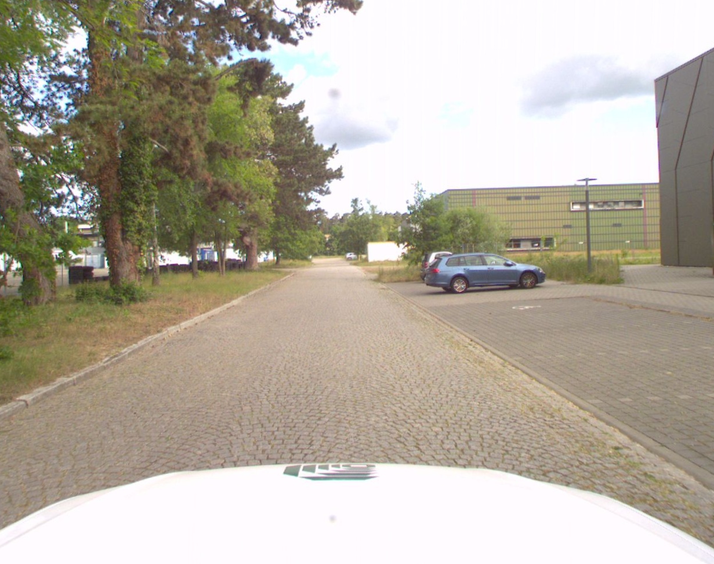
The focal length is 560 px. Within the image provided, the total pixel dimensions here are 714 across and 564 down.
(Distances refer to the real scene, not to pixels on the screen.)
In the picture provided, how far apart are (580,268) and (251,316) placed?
14.9m

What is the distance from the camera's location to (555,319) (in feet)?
42.6

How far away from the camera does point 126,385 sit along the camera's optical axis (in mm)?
7141

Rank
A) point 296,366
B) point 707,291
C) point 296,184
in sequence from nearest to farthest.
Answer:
point 296,366 < point 707,291 < point 296,184

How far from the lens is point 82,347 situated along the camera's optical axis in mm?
9096

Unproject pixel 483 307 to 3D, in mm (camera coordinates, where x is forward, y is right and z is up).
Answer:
(16313, 3521, -692)

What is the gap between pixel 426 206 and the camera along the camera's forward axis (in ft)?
107

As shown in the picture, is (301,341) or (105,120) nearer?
(301,341)

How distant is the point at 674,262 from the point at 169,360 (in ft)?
94.5

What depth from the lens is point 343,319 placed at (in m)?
13.6

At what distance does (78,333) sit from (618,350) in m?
9.33

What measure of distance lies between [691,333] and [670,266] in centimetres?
2208

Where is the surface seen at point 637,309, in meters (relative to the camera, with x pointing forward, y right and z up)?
(14.06, 6.66, -0.61)

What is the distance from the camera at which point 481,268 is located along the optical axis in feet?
70.3

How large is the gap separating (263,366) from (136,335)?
395cm

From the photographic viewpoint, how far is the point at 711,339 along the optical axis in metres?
9.59

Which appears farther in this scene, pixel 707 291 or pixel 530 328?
pixel 707 291

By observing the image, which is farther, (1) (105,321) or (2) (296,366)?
(1) (105,321)

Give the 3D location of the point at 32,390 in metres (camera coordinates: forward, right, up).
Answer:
(6.59, -3.92, -1.28)

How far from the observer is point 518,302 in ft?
56.4

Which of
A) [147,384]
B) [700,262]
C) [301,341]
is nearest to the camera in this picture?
[147,384]

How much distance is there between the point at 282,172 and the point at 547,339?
103 ft

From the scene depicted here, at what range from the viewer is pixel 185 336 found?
37.7 ft
